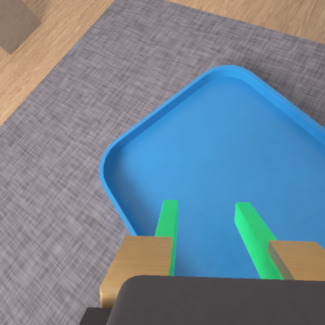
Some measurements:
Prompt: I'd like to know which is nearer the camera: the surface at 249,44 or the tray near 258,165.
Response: the tray near 258,165

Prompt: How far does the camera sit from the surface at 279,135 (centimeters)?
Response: 24.7 centimeters

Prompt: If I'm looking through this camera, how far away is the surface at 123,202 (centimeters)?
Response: 27.5 centimeters

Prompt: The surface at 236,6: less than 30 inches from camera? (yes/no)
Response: no

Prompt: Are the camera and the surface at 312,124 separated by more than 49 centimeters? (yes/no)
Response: no

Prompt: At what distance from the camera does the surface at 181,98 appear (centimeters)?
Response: 29.1 centimeters

